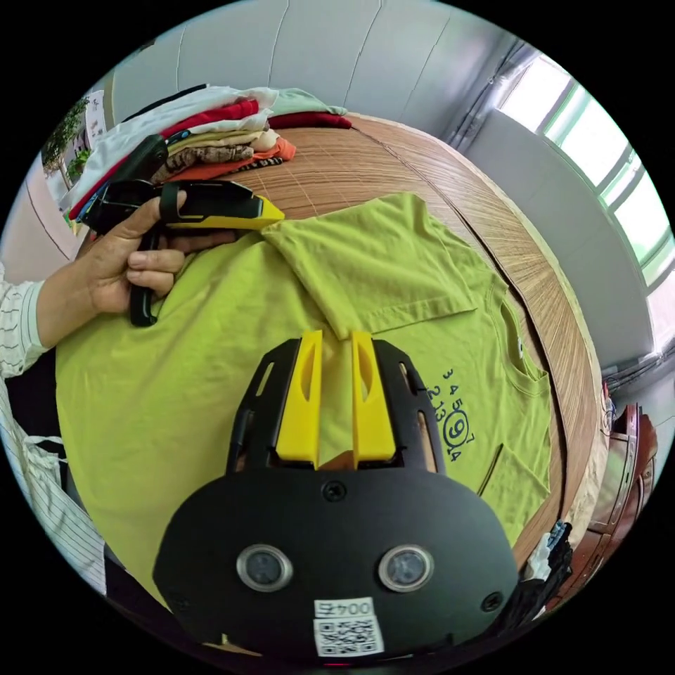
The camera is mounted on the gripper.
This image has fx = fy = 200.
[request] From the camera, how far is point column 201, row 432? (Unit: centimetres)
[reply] 11.5 centimetres
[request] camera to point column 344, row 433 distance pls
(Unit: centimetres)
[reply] 13.6 centimetres
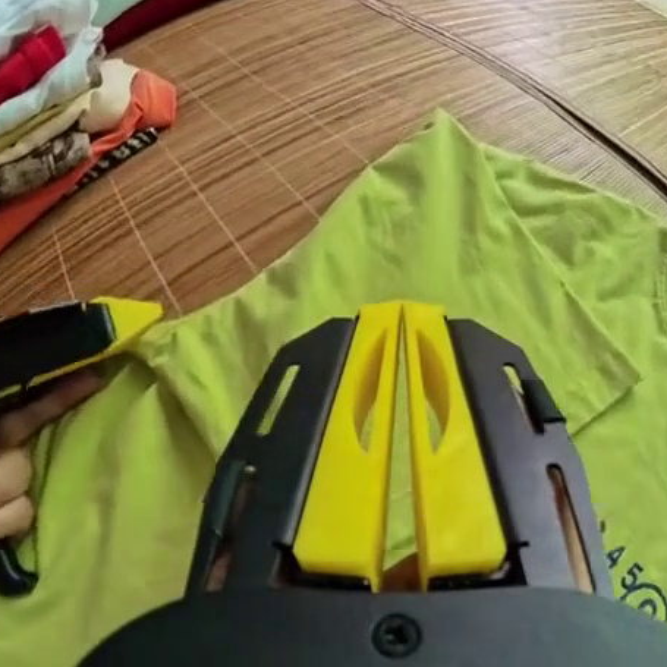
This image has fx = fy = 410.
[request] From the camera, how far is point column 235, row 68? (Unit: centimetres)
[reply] 34.0 centimetres
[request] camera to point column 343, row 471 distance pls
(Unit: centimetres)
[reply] 7.4 centimetres
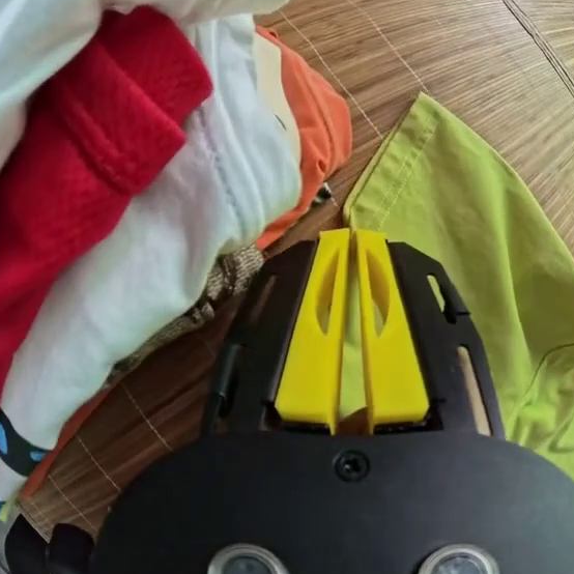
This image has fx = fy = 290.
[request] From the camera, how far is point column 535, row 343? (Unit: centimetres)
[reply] 15.0 centimetres
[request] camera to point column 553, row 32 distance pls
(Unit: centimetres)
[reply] 14.2 centimetres
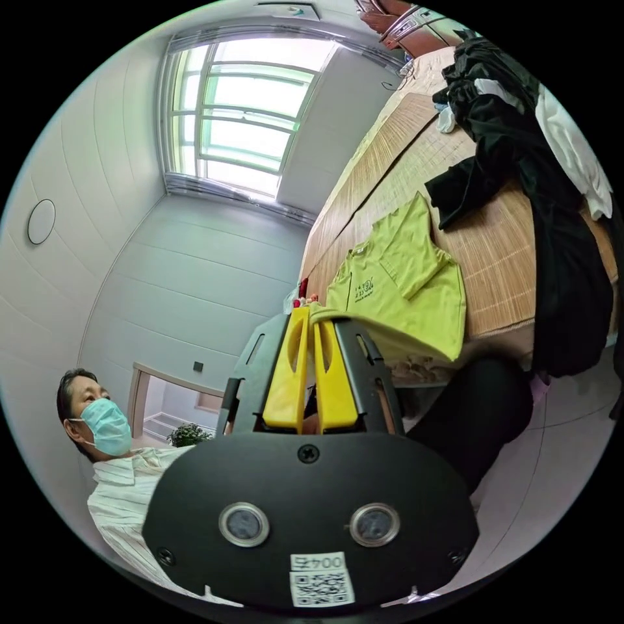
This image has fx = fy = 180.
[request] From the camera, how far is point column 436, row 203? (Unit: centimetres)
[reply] 27.5 centimetres
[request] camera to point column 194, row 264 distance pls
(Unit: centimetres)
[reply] 187.5 centimetres
